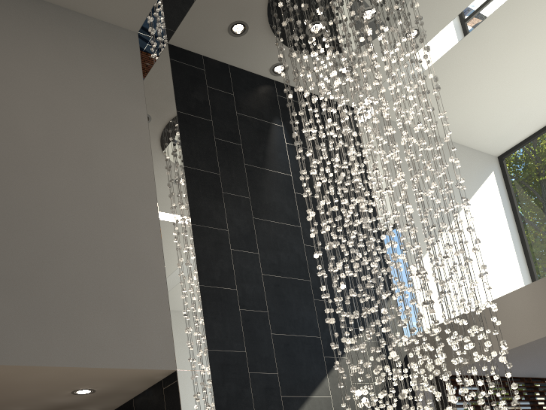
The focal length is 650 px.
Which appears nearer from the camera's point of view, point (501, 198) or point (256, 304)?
point (256, 304)

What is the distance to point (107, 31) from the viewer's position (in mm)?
6064

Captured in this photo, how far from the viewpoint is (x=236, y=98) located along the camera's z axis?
666 cm

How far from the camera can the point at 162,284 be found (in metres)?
5.10

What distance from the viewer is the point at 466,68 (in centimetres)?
749

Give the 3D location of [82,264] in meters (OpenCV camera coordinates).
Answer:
(-1.40, 0.43, 4.78)

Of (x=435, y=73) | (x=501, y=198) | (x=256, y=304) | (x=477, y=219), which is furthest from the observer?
(x=501, y=198)

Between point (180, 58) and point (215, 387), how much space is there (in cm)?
315

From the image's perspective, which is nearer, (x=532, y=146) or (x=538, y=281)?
(x=538, y=281)

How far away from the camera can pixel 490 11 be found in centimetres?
682

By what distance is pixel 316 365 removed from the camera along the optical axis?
18.4ft

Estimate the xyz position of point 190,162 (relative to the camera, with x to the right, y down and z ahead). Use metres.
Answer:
(-0.72, -0.35, 5.90)

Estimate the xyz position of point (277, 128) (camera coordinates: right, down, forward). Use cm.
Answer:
(4, -73, 681)

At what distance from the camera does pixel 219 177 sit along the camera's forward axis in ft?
19.8

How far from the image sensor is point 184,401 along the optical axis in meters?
4.68

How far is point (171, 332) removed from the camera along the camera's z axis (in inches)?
194

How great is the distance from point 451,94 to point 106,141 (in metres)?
4.16

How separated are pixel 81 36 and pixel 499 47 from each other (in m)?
4.18

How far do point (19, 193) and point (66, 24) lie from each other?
173 centimetres

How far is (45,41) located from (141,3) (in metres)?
0.90

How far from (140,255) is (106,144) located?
98 cm

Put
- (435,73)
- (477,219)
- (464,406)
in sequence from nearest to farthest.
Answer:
(464,406)
(435,73)
(477,219)

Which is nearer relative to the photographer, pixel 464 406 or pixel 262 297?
pixel 464 406
